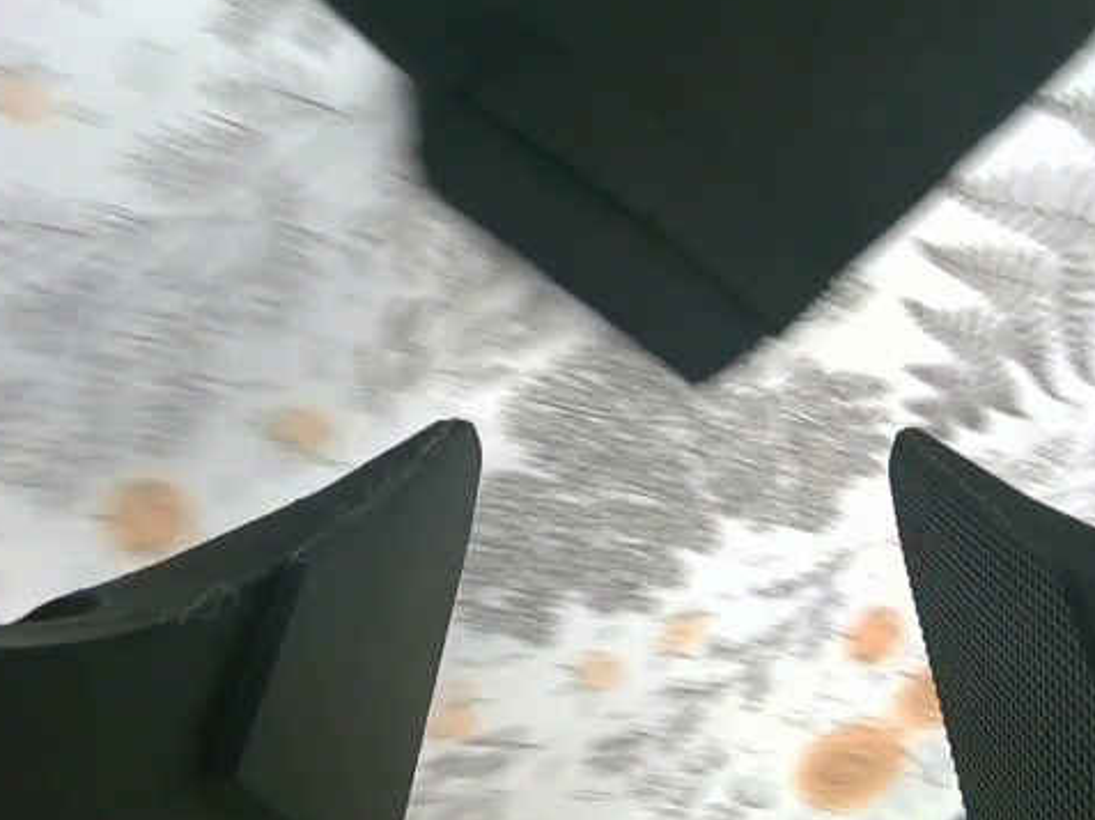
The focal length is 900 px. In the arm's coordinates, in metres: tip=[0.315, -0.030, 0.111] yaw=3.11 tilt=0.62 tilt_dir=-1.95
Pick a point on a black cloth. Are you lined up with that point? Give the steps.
Black cloth: pixel (705, 21)
Going straight down, the gripper lands at: (595, 301)
Gap right in the picture ≈ 0.028 m
Gap up in the picture ≈ 0.070 m
Picture right, in the arm's axes = (cos(yaw), sin(yaw)) = (cos(3.11), sin(3.11)) = (-1.000, 0.032)
Picture up, in the arm's axes = (-sin(yaw), cos(yaw)) = (-0.032, -1.000)
Move = gap right · picture right + gap up · picture up = 0.028 · (-1.000, 0.032) + 0.070 · (-0.032, -1.000) = (-0.030, -0.069) m
Goal = tip + move = (0.315, -0.030) + (-0.030, -0.069) = (0.285, -0.099) m
Length of the move = √((-0.030)² + (-0.069)²) = 0.075 m
Lined up (within 0.02 m)? 0.075 ≥ 0.02, so no
